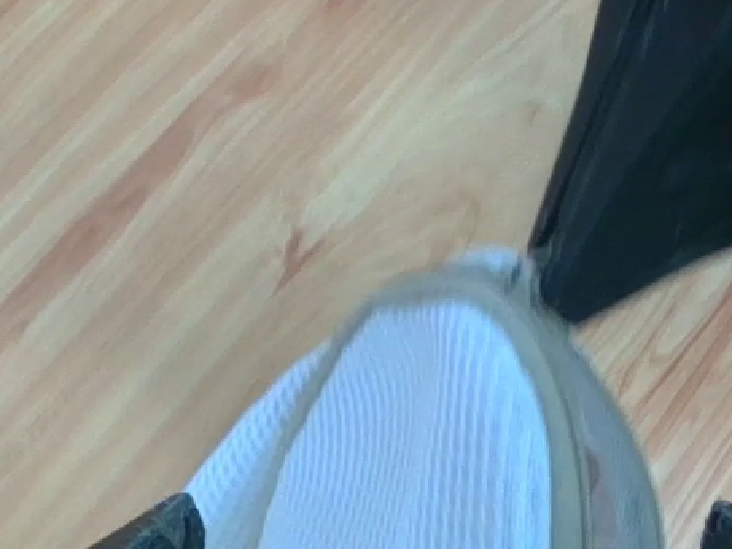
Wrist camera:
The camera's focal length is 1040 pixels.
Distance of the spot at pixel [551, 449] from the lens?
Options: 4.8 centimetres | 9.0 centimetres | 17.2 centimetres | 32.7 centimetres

17.2 centimetres

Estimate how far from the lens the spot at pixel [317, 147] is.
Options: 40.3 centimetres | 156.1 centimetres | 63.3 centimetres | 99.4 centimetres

40.3 centimetres

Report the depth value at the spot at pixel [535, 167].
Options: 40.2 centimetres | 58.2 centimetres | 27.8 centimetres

40.2 centimetres

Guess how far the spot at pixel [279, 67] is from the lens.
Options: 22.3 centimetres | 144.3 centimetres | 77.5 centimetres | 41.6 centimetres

41.6 centimetres

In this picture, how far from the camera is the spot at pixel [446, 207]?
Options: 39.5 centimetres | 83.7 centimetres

39.5 centimetres

